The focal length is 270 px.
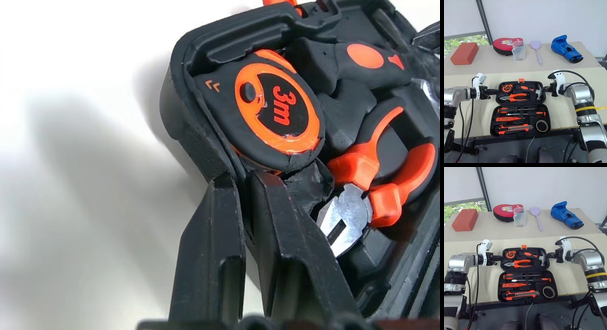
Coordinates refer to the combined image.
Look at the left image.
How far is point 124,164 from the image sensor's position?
11.5 centimetres

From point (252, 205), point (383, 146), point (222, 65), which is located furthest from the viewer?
point (383, 146)

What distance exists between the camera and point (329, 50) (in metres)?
0.14

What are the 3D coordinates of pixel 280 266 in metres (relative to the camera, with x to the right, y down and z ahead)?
(0.013, 0.023, 0.060)

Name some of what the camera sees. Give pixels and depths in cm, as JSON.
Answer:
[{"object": "tape measure", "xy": [278, 110], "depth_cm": 11.2}]

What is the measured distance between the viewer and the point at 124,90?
0.13m

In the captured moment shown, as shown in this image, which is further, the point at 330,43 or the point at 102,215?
the point at 330,43

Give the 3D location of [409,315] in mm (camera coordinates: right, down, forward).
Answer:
(78, 62, 110)

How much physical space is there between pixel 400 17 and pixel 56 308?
0.25 metres

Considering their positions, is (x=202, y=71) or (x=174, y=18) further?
(x=174, y=18)

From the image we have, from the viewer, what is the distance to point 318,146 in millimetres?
116

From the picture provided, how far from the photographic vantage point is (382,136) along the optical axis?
5.70 inches

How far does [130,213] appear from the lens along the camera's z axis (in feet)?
0.36

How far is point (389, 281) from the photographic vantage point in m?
0.11

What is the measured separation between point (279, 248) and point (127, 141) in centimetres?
8.4

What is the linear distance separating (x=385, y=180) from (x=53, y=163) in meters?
0.15

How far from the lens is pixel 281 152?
0.346 feet

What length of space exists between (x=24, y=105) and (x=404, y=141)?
19.1 centimetres
